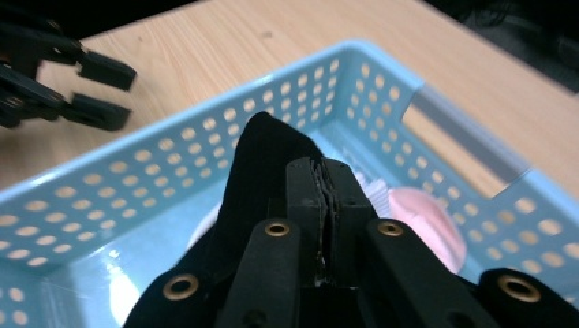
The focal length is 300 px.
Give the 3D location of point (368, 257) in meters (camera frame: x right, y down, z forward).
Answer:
(0.019, 0.022, 0.071)

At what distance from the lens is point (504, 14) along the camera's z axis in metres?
1.468

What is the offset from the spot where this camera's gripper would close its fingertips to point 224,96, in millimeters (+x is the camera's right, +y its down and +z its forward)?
(-50, -50, 78)

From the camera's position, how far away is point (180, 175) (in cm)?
21.3

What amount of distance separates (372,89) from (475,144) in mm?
83

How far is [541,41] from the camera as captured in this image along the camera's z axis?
1359 millimetres

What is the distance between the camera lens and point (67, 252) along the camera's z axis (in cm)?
20.0

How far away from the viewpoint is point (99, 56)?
0.816ft

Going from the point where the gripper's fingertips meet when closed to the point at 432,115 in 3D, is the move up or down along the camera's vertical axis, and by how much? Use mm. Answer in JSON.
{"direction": "up", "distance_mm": 38}

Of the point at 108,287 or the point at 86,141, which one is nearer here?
the point at 108,287

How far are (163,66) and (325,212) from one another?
312mm

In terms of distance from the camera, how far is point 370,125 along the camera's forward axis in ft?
0.810

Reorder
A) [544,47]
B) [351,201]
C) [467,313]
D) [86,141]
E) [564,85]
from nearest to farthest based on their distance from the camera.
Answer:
[467,313] → [351,201] → [86,141] → [564,85] → [544,47]

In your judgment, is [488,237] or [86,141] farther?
[86,141]

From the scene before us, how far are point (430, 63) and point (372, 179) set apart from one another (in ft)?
0.589

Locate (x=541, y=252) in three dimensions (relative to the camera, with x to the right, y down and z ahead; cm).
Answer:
(14.5, 5.1, 17.0)

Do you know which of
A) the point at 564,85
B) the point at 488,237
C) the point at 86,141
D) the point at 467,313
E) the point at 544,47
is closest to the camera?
the point at 467,313

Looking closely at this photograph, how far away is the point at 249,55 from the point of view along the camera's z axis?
342 mm

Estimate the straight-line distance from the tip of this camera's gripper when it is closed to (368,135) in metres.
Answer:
0.157

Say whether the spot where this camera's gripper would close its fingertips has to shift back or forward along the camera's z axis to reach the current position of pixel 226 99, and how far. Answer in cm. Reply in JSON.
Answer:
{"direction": "forward", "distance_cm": 7.7}

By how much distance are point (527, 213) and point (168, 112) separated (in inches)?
11.63

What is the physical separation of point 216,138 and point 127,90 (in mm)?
127

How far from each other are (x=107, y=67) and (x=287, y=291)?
273mm

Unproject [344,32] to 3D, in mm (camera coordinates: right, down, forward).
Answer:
(69, -164, 368)

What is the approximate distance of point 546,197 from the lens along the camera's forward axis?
156 mm

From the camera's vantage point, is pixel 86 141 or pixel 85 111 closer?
pixel 85 111

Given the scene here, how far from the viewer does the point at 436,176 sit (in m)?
0.212
